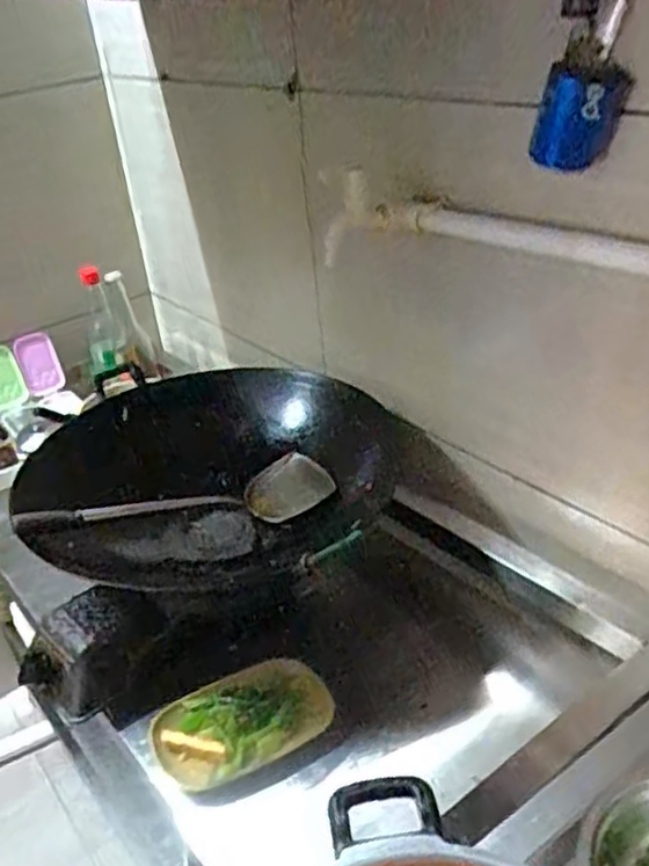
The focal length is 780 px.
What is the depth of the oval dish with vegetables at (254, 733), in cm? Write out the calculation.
Edges: (157, 763), (325, 684)
Real span ~ 20.6 cm
Apparent span = sqrt((325 - 157)**2 + (763 - 684)**2) = 186 px
Depth = focal length * real span / apparent span = 780 * 20.6 / 186 = 86.4 cm
